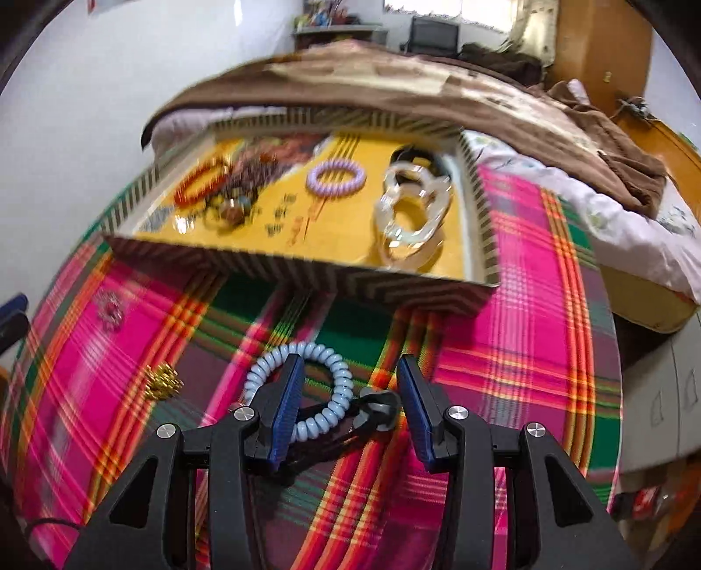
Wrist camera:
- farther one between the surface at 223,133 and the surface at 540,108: The surface at 540,108.
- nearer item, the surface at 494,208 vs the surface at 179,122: The surface at 494,208.
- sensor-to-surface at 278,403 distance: 84 millimeters.
